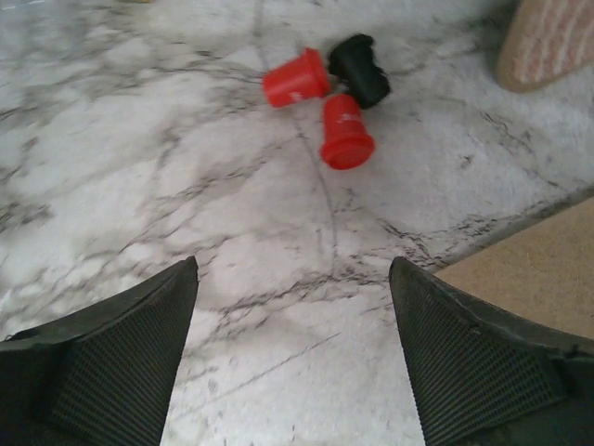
The horizontal offset in the image from the tool tip to the striped oven mitt is 15.7 centimeters right.
The axial distance from the jaws to the striped oven mitt is 14.3 centimeters.
